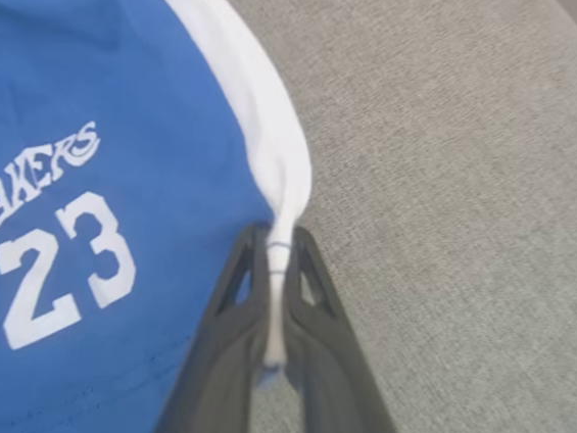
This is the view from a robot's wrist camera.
**Question:** What's the range from the camera to the spot at <468, 280>, in inches?
**Answer:** Estimated at 7.3 inches.

**Question:** Which object, the spot at <12, 202> or the spot at <318, 73>, has more distance to the camera?
**Answer:** The spot at <318, 73>, by depth.

**Question:** depth of the spot at <51, 99>
Measure in inches.
**Answer:** 5.8 inches, roughly.

**Question:** Say the depth of the spot at <23, 66>. Measure in inches.
**Answer:** I'd say 5.9 inches.

**Question:** distance camera the spot at <102, 260>
Measure in inches.
**Answer:** Around 5.5 inches.

